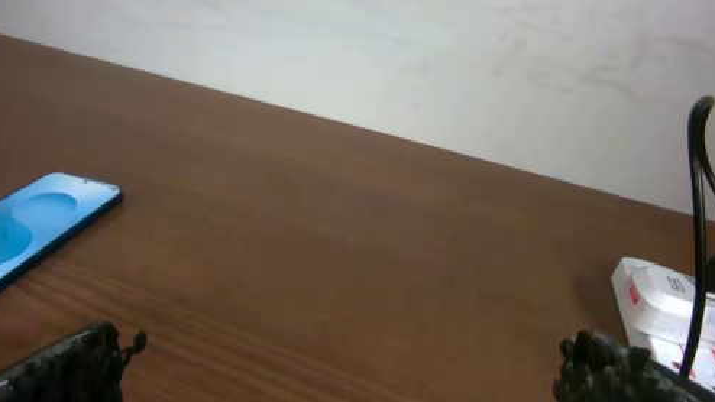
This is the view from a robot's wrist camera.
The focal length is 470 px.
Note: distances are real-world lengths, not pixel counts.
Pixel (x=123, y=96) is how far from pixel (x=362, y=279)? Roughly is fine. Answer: approximately 43 cm
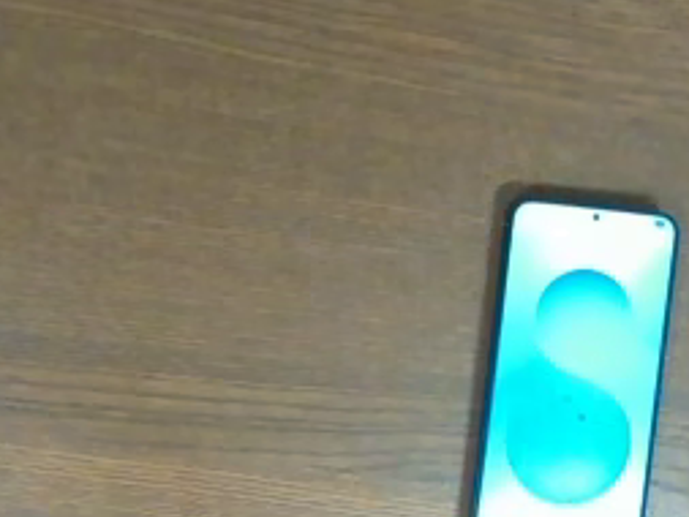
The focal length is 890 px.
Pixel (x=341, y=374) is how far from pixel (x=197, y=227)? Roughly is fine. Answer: approximately 9 cm
